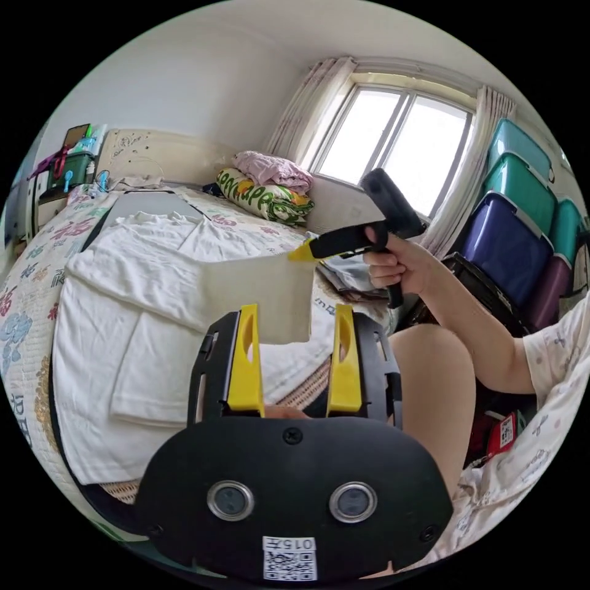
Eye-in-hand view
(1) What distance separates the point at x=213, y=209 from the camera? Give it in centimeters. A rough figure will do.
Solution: 103 cm
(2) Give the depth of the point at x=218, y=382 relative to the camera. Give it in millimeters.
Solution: 67 mm
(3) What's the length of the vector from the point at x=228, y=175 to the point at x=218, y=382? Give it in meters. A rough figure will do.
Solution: 2.10 m
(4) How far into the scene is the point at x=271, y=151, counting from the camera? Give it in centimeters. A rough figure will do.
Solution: 172 cm
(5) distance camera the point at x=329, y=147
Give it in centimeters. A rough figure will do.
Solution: 163 cm
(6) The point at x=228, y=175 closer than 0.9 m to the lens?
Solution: No
